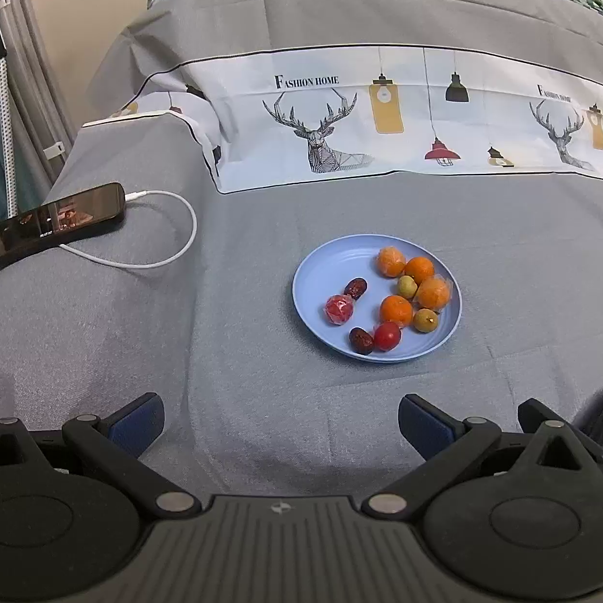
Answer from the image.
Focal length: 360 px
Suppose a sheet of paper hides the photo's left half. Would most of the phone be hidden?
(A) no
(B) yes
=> (B) yes
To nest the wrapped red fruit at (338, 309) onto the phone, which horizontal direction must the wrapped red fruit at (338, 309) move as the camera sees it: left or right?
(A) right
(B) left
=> (B) left
